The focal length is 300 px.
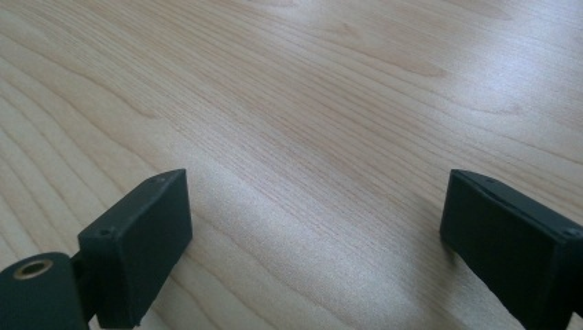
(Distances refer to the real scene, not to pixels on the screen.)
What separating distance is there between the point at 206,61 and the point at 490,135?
12.6 centimetres

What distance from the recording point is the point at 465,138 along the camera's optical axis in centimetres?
11.8

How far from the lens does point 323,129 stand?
4.72 inches

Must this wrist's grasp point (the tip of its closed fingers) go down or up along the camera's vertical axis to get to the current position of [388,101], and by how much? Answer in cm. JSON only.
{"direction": "up", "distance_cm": 3.4}

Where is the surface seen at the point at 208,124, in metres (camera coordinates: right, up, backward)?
(-0.033, 0.016, -0.121)

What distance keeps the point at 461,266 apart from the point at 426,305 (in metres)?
0.018

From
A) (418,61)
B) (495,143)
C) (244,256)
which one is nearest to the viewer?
(244,256)

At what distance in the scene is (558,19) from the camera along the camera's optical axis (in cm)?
15.2

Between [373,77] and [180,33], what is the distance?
0.315 ft

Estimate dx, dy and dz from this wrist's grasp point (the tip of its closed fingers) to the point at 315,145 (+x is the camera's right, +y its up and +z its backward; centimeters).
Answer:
(0.1, 1.4, -0.4)

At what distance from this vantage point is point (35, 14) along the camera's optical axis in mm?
155

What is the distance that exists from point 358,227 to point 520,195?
47 millimetres

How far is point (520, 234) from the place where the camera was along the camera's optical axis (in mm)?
60

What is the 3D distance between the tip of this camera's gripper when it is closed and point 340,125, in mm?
26

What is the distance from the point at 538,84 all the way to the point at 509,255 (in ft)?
0.352

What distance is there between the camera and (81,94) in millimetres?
129

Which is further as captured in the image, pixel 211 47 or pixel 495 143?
pixel 211 47

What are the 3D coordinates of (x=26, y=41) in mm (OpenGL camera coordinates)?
(-129, 60, -145)

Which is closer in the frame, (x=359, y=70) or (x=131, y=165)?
(x=131, y=165)

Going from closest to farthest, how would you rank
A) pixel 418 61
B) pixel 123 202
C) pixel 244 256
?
1. pixel 123 202
2. pixel 244 256
3. pixel 418 61

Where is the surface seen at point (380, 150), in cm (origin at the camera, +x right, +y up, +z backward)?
(3.4, 0.5, -11.5)

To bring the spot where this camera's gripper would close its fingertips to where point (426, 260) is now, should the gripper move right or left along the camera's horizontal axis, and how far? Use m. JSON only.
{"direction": "right", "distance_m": 0.035}

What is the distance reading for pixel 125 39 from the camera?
14.6 cm

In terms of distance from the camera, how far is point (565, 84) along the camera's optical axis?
0.131 meters

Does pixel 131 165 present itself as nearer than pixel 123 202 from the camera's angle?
No

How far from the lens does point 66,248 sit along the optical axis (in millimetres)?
98

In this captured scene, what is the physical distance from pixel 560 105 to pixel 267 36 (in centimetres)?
13.3
